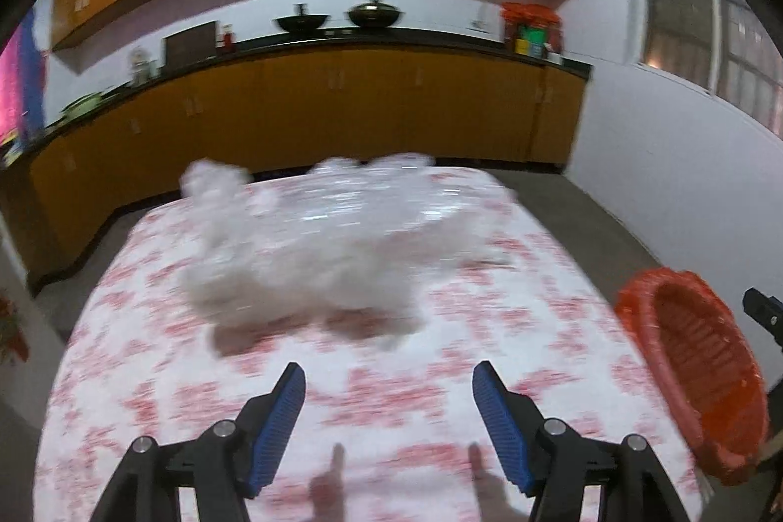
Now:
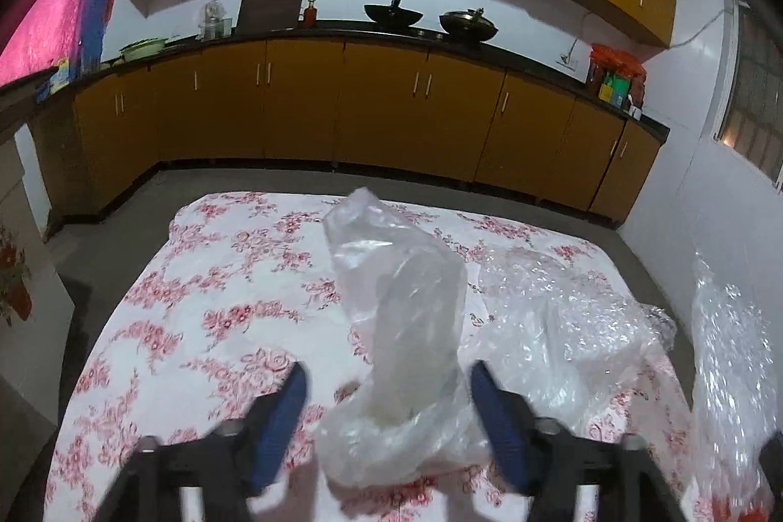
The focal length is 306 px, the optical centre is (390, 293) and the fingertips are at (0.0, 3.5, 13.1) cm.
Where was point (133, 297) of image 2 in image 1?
[90, 312]
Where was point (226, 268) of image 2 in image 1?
[171, 272]
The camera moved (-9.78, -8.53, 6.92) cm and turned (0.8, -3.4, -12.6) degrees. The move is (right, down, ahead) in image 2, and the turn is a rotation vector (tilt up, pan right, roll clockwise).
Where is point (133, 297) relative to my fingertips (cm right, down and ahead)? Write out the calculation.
In image 1: (90, 312)
Lens distortion: too large to triangulate
Depth by eye ≈ 19.4 cm
Right of the camera ≈ -22.2 cm
Down from the camera ≈ 0.3 cm
From the fingertips = (right, down, depth) - fingertips = (-22.2, 0.3, 19.4) - (0.0, 3.5, 13.1) = (-22.2, -3.2, 6.3) cm
If I closed now, would that point be between the fingertips? no
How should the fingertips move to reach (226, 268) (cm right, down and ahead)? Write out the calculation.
In image 1: (171, 272)
Lens distortion: too large to triangulate
Depth by eye ≈ 23.4 cm
Right of the camera ≈ -14.0 cm
Down from the camera ≈ -2.1 cm
From the fingertips = (right, down, depth) - fingertips = (-14.0, -2.1, 23.4) - (0.0, 3.5, 13.1) = (-14.0, -5.6, 10.3) cm
If I closed now, would that point be between the fingertips? no
